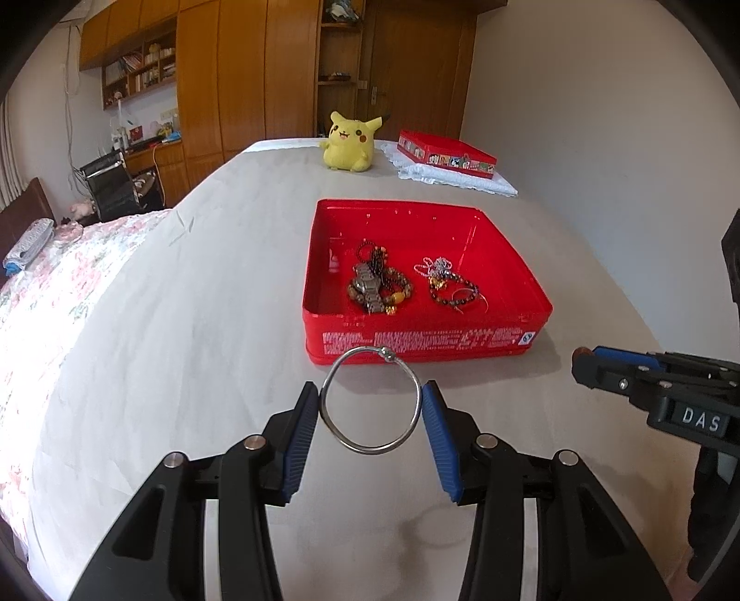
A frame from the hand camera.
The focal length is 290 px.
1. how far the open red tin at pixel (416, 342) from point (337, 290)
0.134 metres.
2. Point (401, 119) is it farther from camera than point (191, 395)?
Yes.
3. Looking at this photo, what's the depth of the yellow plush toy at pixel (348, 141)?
0.589 metres.
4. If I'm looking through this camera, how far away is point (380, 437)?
0.222 metres.
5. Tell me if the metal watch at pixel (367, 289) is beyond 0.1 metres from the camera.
Yes.
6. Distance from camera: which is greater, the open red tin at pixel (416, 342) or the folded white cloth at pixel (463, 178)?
The folded white cloth.
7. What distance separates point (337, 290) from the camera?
0.344 metres.
